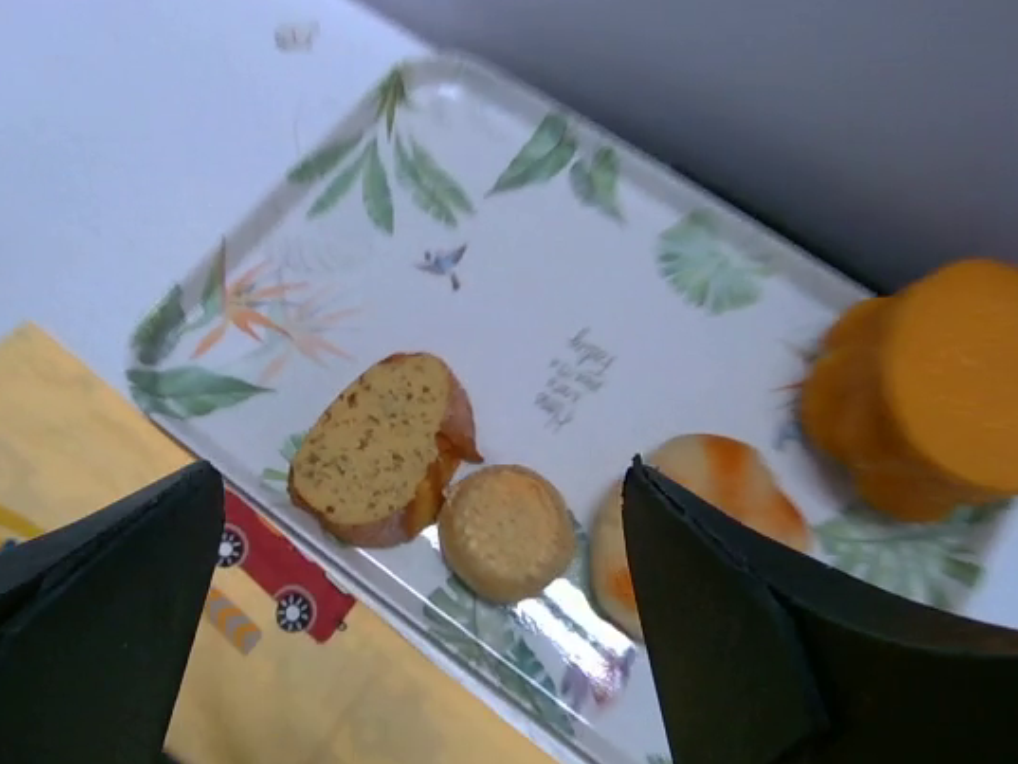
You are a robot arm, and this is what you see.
Determine whether the bread at <374, 465> is narrower than 20 centimetres. Reply YES or NO.
Answer:
YES.
What's the distance to the leaf-patterned tray from the camera position?
Answer:
The leaf-patterned tray sits about 44.0 centimetres away.
How far is the bread at <374, 465> located from the leaf-patterned tray at <611, 311>?
Answer:
I'd say 17.0 centimetres.
Could you tell me how long the bread at <374, 465> is in the real world?
Answer:
Roughly 10.4 centimetres at its longest.
